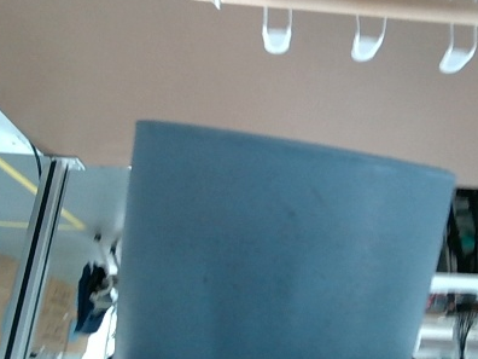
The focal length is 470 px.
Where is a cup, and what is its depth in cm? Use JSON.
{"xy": [272, 297], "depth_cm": 8.1}
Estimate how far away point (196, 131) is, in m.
0.08
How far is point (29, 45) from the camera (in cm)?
60.7
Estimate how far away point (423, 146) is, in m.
0.84
